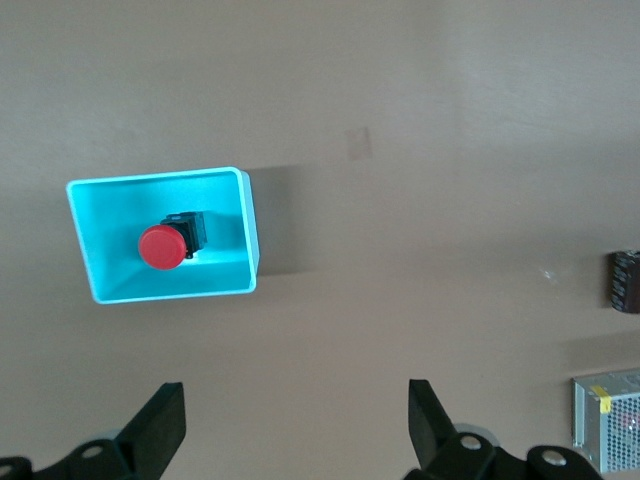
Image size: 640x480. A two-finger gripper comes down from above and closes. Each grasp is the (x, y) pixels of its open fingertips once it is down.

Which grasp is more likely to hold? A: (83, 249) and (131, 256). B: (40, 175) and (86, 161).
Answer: A

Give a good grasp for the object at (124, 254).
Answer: [[166, 158], [170, 186]]

